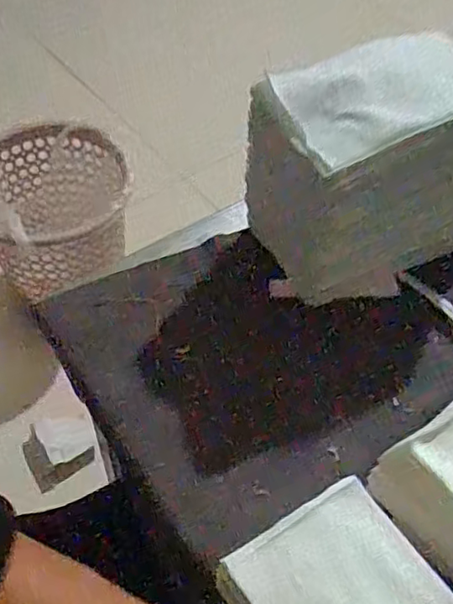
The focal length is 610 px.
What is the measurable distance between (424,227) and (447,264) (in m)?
0.05

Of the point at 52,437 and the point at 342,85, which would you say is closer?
the point at 342,85

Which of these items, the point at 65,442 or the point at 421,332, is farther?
the point at 65,442

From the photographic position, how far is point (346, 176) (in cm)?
35.7

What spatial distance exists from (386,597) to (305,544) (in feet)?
0.15

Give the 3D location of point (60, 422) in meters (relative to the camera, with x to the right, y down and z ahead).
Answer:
(-0.262, 0.190, 0.929)

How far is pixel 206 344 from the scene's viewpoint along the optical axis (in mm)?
414

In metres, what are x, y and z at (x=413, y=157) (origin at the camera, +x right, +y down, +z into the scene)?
(0.107, -0.082, 0.379)

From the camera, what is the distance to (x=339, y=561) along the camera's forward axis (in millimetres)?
307

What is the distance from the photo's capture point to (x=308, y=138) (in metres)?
0.37

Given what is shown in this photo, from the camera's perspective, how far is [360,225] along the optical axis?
39.7cm

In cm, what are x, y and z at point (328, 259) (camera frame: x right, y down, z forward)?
(6.5, -2.6, 40.9)

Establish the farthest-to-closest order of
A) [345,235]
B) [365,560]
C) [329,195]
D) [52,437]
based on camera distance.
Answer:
[52,437] → [345,235] → [329,195] → [365,560]

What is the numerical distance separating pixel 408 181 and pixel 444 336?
106mm

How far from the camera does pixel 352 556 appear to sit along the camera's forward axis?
0.31 m

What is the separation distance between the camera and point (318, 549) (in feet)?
1.02

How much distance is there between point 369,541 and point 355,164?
0.662ft

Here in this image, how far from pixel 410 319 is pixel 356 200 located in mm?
99

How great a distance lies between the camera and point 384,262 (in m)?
0.44

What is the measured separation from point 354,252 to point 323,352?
0.223 ft

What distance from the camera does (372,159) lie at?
1.173ft

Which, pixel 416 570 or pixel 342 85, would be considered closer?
pixel 416 570

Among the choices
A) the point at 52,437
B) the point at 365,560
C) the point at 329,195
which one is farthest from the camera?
the point at 52,437
